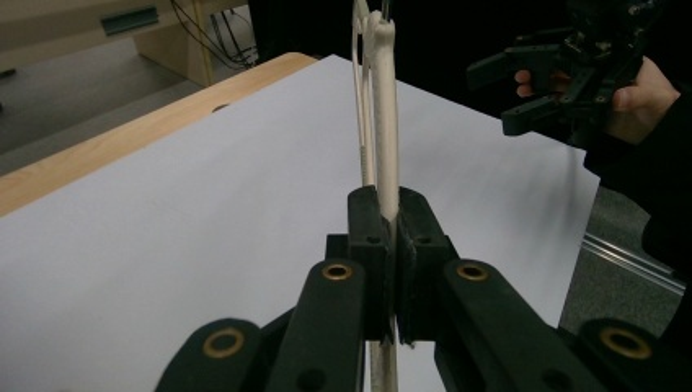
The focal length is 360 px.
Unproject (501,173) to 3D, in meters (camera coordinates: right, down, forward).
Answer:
(0.205, -0.029, 0.466)

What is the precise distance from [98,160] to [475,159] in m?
0.50

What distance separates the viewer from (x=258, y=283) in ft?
1.07

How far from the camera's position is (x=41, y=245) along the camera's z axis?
33.6 cm

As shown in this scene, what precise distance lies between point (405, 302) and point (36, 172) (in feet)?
1.73

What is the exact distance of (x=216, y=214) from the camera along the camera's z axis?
0.38m

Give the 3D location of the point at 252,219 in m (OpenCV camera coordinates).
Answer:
(-0.101, 0.025, 0.380)

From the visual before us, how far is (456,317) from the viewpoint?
6.5 cm

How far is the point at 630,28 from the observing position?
0.908ft

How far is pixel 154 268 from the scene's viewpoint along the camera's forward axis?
12.96 inches

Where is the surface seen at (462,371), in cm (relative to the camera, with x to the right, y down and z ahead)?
(2.2, 3.3, 6.7)

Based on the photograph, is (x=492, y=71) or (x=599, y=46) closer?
(x=599, y=46)

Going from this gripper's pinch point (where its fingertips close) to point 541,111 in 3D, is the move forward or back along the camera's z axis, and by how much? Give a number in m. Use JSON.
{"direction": "forward", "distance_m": 0.173}

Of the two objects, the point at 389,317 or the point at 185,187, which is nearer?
the point at 389,317

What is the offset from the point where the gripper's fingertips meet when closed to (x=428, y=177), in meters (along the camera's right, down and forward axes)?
(0.095, -0.032, 0.338)

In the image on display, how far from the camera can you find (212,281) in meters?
0.32

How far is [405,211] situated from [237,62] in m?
1.96

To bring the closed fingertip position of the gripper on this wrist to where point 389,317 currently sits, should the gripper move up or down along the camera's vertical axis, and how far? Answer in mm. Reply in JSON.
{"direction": "down", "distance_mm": 23}

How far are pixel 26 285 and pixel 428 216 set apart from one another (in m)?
0.38

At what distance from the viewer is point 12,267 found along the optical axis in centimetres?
31.8

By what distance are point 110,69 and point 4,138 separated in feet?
1.96

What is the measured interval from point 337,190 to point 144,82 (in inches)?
66.35

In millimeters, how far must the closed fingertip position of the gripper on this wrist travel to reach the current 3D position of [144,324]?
271

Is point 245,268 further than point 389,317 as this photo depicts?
Yes

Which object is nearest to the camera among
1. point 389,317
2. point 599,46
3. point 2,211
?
point 389,317

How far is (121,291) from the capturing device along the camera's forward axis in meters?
0.31

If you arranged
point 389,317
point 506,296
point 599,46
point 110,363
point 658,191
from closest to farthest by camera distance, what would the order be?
point 506,296
point 389,317
point 110,363
point 599,46
point 658,191
